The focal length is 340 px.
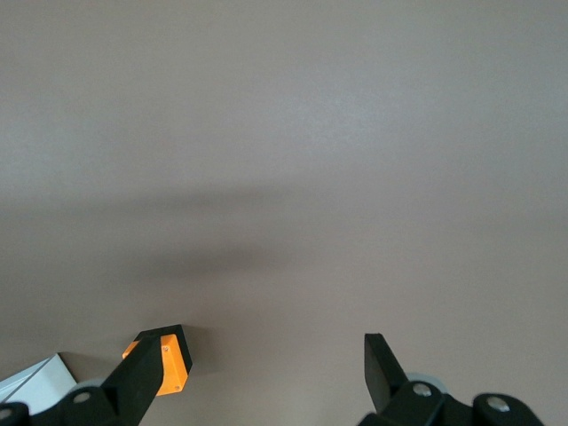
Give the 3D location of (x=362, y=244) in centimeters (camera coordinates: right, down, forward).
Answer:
(11.8, 4.7, 53.3)

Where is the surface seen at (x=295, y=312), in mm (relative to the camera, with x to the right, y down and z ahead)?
(16, 159, 553)

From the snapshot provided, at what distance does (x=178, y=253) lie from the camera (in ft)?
1.751

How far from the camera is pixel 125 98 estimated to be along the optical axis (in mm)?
492

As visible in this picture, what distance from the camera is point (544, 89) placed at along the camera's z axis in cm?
49.2

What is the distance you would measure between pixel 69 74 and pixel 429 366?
0.721 metres

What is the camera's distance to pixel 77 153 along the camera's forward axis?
0.506 m

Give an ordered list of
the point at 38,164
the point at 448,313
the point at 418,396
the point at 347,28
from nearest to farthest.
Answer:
1. the point at 418,396
2. the point at 347,28
3. the point at 38,164
4. the point at 448,313

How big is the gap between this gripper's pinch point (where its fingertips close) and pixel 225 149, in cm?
38.4

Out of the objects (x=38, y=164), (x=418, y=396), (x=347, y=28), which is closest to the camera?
(x=418, y=396)

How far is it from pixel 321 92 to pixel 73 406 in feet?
1.538

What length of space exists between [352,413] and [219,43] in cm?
62.9

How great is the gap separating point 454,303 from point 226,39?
20.94 inches

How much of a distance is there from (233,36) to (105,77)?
0.193 meters

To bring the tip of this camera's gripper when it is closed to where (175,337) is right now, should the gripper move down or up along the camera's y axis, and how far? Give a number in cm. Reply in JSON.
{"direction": "down", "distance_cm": 12.7}

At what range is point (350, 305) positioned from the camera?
0.551m

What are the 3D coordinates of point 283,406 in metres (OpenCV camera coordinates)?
(-0.004, 0.328, 0.584)

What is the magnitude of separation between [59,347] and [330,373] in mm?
451

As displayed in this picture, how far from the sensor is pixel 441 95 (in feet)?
1.618

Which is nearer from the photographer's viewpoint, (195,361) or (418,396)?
(418,396)

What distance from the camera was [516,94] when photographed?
1.618ft

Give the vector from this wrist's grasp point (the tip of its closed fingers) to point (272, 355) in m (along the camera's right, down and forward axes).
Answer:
(-0.012, 0.174, 0.403)

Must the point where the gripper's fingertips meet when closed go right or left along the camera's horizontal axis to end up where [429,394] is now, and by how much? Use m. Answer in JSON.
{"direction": "right", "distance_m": 0.053}

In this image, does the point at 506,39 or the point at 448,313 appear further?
the point at 448,313

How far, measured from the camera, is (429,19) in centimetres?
47.5

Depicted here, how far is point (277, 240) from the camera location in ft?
1.742
